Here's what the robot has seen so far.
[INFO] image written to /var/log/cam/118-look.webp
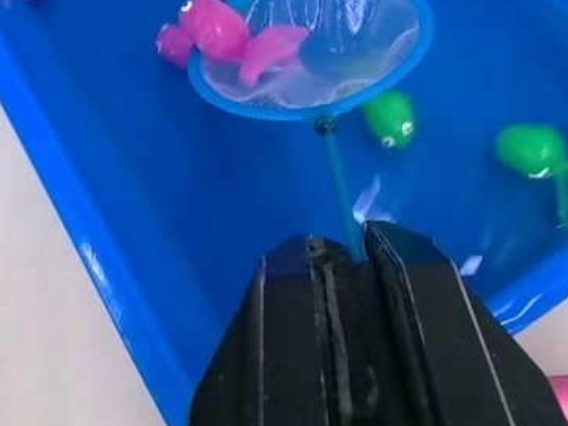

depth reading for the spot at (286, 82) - 0.187 m.
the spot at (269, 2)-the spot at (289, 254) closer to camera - The spot at (289, 254).
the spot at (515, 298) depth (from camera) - 0.141 m.
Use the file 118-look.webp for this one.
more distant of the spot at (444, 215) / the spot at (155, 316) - The spot at (444, 215).
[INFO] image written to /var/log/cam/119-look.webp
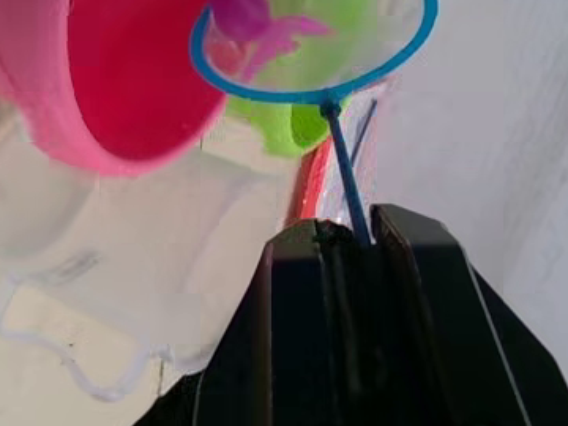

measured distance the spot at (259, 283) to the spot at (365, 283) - 0.013 m.
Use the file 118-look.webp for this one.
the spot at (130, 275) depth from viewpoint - 0.154 m.
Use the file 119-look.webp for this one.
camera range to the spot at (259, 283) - 0.072 m.
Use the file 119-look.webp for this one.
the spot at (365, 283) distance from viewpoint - 0.074 m.
